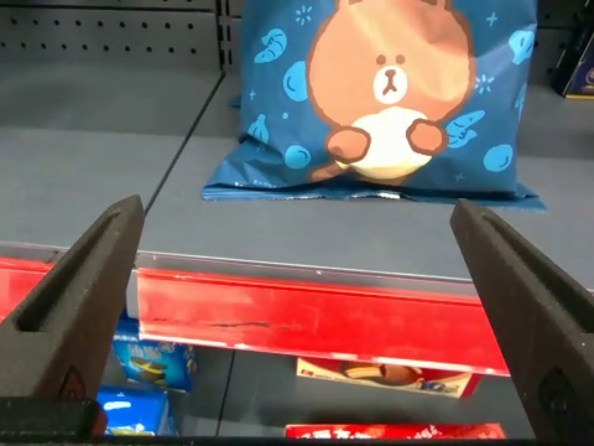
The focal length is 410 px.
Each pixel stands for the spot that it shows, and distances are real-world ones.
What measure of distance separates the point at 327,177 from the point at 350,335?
3.45 inches

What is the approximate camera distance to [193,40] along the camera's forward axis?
1.356 feet

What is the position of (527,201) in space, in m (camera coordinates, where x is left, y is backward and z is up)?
(-0.141, -0.255, 0.013)

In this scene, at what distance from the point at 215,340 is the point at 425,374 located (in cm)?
42.7

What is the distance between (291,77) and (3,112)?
29.1 cm

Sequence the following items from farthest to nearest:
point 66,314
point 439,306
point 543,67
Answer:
point 543,67 → point 439,306 → point 66,314

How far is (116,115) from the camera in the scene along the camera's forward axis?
341 millimetres

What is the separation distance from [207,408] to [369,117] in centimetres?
48.6

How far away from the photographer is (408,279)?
20.2cm

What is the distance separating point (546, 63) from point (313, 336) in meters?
0.364

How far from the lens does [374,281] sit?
204 millimetres

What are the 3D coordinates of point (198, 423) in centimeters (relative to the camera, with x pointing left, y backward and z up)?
(13.3, -53.6, -26.9)

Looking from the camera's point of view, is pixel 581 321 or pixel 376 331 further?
pixel 376 331

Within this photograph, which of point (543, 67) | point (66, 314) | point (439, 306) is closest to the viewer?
point (66, 314)

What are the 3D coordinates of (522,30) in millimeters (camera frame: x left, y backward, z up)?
(-110, -203, 94)

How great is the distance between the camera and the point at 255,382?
57.8 cm

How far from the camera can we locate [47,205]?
24.3 cm

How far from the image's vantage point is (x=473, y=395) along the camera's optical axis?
57.7 centimetres

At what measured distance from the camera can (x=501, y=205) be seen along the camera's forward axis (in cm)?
25.2

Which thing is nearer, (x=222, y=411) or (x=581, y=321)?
(x=581, y=321)

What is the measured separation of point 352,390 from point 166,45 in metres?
0.502

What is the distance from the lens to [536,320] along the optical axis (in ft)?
0.283

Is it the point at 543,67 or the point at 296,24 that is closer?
the point at 296,24
